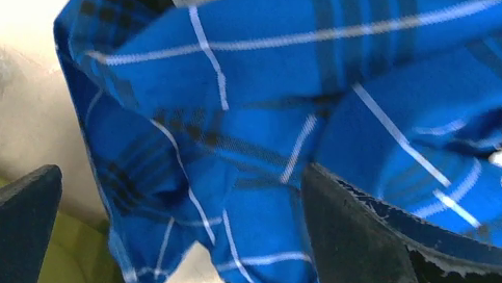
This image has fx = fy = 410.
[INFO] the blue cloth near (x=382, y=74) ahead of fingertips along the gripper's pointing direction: 1.6 in
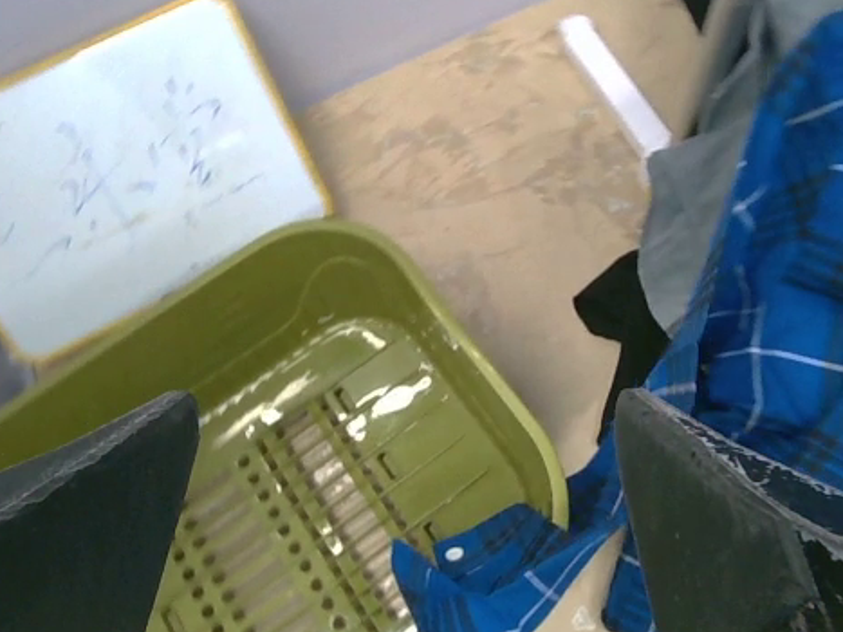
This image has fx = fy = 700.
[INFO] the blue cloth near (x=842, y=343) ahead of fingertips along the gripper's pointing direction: 7.2 in
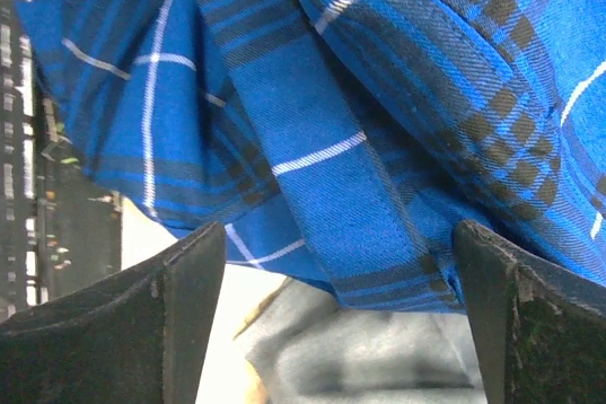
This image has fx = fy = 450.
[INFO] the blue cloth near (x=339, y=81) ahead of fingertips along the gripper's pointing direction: 1.4 in
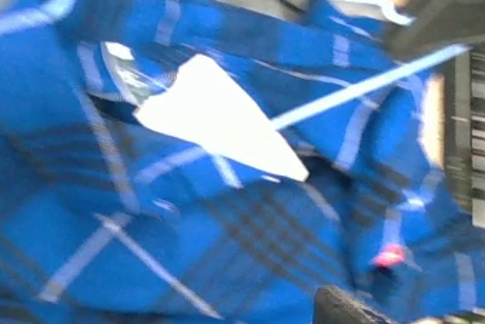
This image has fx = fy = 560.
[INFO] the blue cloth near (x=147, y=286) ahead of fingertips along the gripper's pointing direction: 3.3 in
